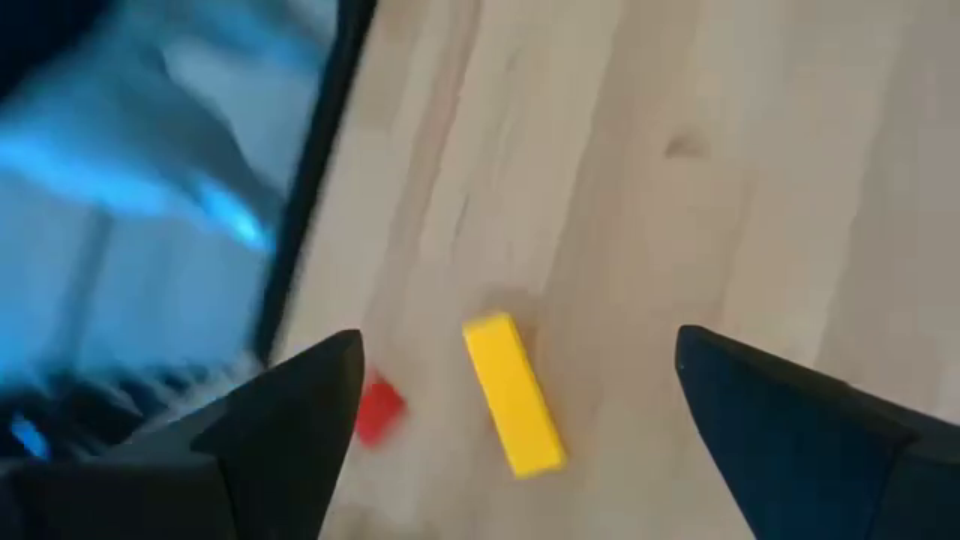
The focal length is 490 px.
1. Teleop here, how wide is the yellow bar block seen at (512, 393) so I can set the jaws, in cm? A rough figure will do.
3 cm.
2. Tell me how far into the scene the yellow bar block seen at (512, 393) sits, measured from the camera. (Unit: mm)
272 mm.
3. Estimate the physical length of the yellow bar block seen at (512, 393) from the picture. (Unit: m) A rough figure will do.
0.09 m.
